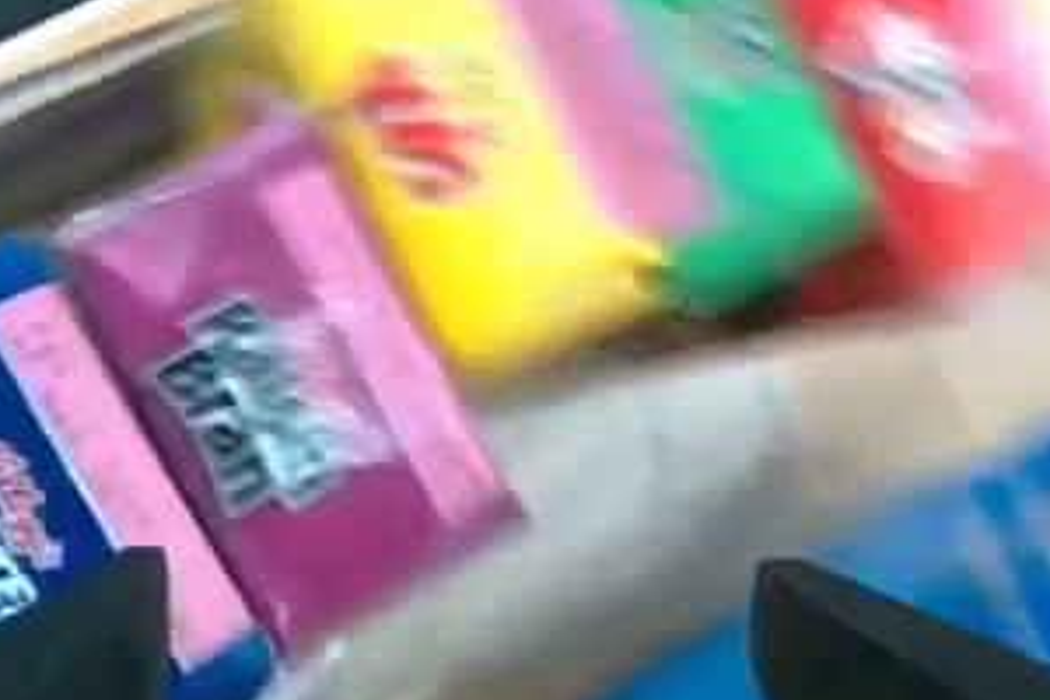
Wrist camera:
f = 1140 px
(1) Please say which way the pink Raisin Bran carton at 264,344 must be moved horizontally for it to be centred in this photo.
Solution: right
(2) I'm curious, is the pink Raisin Bran carton at 264,344 narrower than 0.1 m? Yes or no?
Solution: yes
